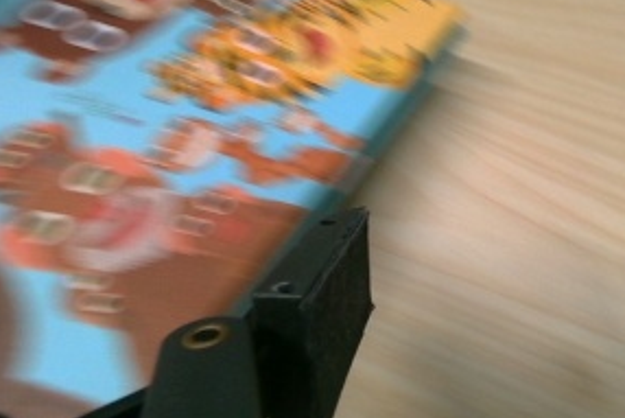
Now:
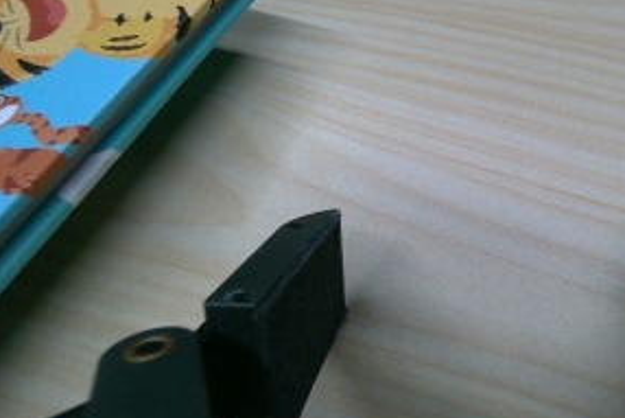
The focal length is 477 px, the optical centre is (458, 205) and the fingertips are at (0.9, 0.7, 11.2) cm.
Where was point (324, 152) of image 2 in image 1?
[502, 174]
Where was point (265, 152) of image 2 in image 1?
[454, 169]
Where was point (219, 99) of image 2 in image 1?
[415, 122]
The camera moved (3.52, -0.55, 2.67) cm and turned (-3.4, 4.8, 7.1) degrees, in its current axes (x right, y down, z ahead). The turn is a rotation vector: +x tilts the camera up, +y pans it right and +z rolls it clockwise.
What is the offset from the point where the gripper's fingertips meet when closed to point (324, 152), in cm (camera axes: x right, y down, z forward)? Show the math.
Match in image 1: (502, 174)
Lens distortion: small
With the camera's turn undone = (502, 174) rotated by (3.4, -4.8, -7.1) degrees = (456, 143)
Shift in x = 456 - 324 = 132 px
Pixels from centre = 456 - 458 = -2 px
Depth = (focal length * move right - pixels from centre * move ahead) / shift = (477 * 3.52 - (-2) * 2.67) / 132 = (1679.04 - (-5.34)) / 132 = 1684.38 / 132 = 12.8 cm
Right of the camera = (x - centre x) * depth / focal length = (324 - 458) * 12.8 / 477 = -3.6 cm
Down from the camera = (y - centre y) * depth / focal length = (152 - 205) * 12.8 / 477 = -1.4 cm
From the fingertips = (right, down, depth) - fingertips = (-3.6, -1.4, 12.8) - (0.9, 0.7, 11.2) = (-4.5, -2.1, 1.6) cm
Between the fingers? no
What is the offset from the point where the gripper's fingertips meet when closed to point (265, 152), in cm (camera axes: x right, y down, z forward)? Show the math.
Match in image 1: (454, 169)
Lens distortion: small
With the camera's turn undone = (454, 169) rotated by (3.4, -4.8, -7.1) degrees = (408, 143)
Shift in x = 408 - 265 = 143 px
Pixels from centre = 408 - 458 = -50 px
Depth = (focal length * move right - pixels from centre * move ahead) / shift = (477 * 3.52 - (-50) * 2.67) / 143 = (1679.04 - (-133.5)) / 143 = 1812.54 / 143 = 12.7 cm
Right of the camera = (x - centre x) * depth / focal length = (265 - 458) * 12.7 / 477 = -5.1 cm
Down from the camera = (y - centre y) * depth / focal length = (152 - 205) * 12.7 / 477 = -1.4 cm
From the fingertips = (right, down, depth) - fingertips = (-5.1, -1.4, 12.7) - (0.9, 0.7, 11.2) = (-6.0, -2.1, 1.5) cm
Between the fingers? no
